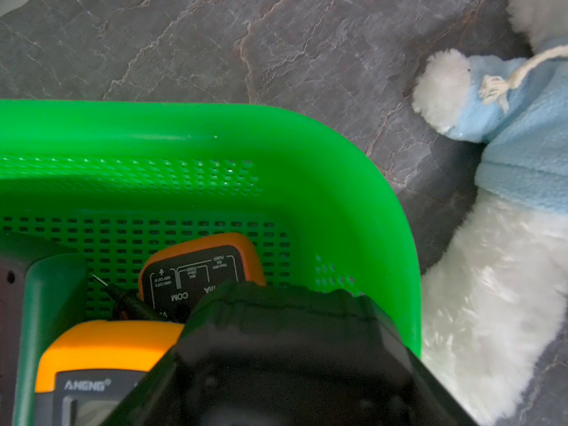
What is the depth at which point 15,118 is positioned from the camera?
0.106 metres

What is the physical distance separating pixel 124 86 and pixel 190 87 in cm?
4.7

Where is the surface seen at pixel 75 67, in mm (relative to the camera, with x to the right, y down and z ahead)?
(-149, -98, 202)

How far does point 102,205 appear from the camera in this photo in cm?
19.8

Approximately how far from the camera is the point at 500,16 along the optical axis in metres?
0.188

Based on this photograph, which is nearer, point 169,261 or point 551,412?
point 169,261

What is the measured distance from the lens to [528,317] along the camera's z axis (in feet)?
0.452

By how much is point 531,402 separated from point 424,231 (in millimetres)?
142

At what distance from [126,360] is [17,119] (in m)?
0.095

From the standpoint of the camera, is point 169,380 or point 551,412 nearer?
point 169,380

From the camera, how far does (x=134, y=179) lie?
157 millimetres

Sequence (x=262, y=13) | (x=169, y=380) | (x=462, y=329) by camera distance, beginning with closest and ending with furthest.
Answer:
(x=169, y=380)
(x=462, y=329)
(x=262, y=13)

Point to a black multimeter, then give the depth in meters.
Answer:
[189,282], 0.169 meters

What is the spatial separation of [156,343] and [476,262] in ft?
0.528

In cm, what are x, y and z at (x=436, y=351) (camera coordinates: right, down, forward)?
(7.5, 6.4, 13.7)

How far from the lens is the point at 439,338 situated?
0.454 ft

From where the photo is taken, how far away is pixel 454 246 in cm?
16.4

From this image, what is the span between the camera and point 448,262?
0.162 m

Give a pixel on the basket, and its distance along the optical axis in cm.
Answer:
(342, 174), 10.5 cm
